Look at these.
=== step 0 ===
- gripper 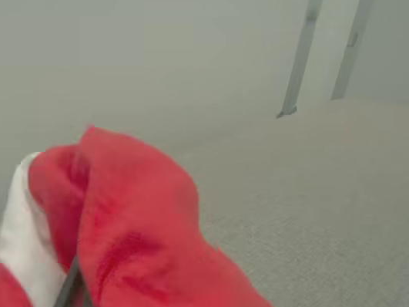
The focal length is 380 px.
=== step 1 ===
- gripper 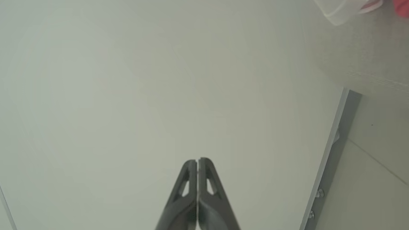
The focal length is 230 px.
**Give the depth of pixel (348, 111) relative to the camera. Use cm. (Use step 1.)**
Depth: 80.5 cm.

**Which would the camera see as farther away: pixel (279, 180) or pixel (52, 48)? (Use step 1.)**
I'd go with pixel (279, 180).

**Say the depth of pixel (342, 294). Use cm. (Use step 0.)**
About 25.4 cm.

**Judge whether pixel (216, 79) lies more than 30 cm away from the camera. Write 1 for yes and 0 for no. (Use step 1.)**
1

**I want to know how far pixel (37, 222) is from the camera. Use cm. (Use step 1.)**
It's about 83.6 cm away.

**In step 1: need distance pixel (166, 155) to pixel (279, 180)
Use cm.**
I get 41.5 cm.

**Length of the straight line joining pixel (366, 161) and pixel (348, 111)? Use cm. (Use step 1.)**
roughly 19.1 cm

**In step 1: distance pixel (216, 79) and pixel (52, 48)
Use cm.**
That's roughly 47.7 cm.

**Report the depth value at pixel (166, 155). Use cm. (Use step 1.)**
It's 77.0 cm away.

